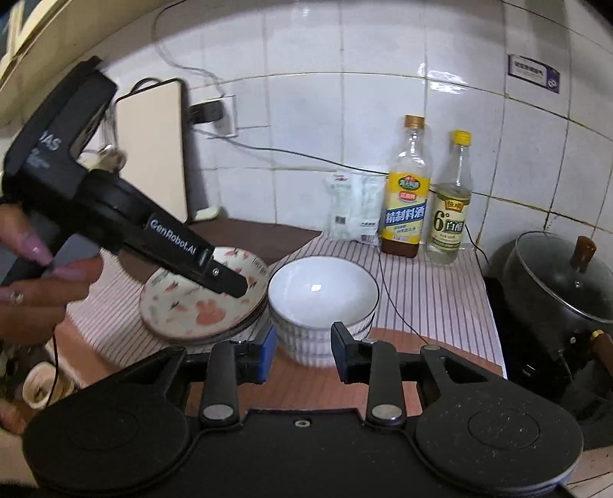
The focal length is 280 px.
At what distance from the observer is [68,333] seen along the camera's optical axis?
1.190 ft

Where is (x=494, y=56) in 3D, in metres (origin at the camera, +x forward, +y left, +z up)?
(0.305, -0.335, 0.363)

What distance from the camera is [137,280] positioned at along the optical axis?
48.3 cm

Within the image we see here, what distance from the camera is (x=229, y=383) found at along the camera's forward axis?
0.069 metres

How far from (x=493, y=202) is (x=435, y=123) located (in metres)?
0.192

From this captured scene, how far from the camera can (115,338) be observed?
0.365 meters

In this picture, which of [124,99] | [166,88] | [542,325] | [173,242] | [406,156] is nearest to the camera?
[173,242]

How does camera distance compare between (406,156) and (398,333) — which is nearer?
(398,333)

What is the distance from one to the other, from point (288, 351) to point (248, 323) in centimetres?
7.7

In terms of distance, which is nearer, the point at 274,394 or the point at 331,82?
the point at 274,394

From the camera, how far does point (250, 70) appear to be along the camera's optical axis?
1.536 feet

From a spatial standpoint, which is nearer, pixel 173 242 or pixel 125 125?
pixel 173 242

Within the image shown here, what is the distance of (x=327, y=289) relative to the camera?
342 mm

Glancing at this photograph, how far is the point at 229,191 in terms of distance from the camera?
0.651 m

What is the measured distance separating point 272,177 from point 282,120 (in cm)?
12.8

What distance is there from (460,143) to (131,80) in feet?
2.582

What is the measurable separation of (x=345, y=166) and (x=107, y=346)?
502 millimetres

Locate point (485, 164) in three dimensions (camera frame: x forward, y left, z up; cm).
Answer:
(42.8, -34.4, 18.8)

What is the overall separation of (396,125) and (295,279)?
1.130 ft

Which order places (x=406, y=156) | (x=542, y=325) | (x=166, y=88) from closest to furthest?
(x=542, y=325) < (x=406, y=156) < (x=166, y=88)

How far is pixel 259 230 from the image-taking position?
62.2cm

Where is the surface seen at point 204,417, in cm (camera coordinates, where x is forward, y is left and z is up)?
(5.4, 2.1, -3.4)

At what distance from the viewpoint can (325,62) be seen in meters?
0.423
